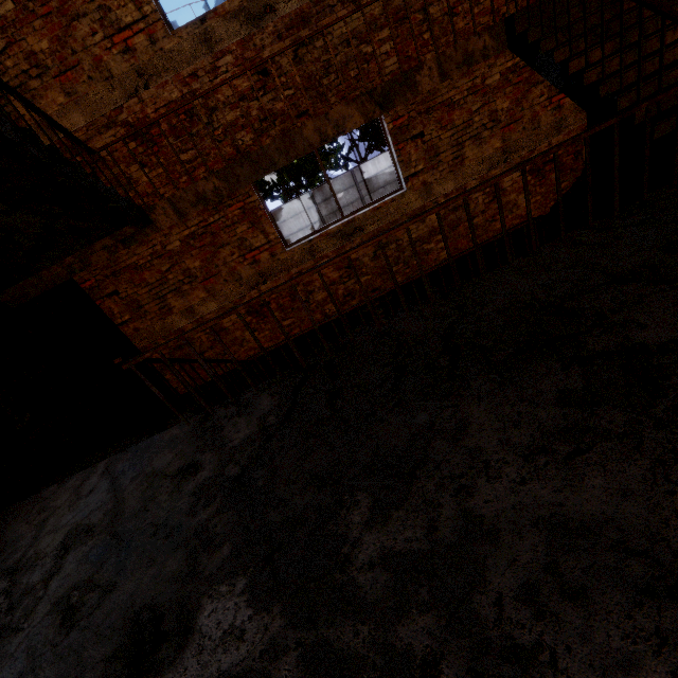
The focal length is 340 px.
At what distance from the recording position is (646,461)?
1452 millimetres

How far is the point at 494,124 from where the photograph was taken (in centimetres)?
628

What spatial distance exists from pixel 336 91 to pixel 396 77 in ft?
5.52

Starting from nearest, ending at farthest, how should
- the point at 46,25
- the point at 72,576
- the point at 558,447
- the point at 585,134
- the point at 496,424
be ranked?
1. the point at 558,447
2. the point at 496,424
3. the point at 72,576
4. the point at 585,134
5. the point at 46,25

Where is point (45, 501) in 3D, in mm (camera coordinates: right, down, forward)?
(-2800, 1549, 3229)

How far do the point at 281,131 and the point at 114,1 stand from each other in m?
2.64

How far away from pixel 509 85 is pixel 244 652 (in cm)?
820

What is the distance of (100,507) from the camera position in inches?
110

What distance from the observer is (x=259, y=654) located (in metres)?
1.49

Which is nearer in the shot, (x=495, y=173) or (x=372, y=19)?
(x=372, y=19)

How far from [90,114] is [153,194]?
129 cm

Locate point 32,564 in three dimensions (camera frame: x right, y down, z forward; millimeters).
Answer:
(-2343, 1720, 2590)

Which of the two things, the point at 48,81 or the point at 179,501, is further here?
the point at 48,81

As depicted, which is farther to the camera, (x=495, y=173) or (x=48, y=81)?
(x=495, y=173)

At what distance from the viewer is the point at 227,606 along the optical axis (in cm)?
171

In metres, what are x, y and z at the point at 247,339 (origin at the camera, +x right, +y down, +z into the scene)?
(-2.01, 0.01, 7.42)

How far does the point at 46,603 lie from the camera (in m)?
2.22

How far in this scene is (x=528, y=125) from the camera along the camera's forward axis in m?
6.39

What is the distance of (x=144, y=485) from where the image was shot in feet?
9.12

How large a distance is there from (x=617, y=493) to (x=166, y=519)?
2.62 metres

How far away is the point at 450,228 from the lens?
7.06 metres

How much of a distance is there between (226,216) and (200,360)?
13.6 feet

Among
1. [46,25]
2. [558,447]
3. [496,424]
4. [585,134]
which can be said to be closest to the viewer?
[558,447]
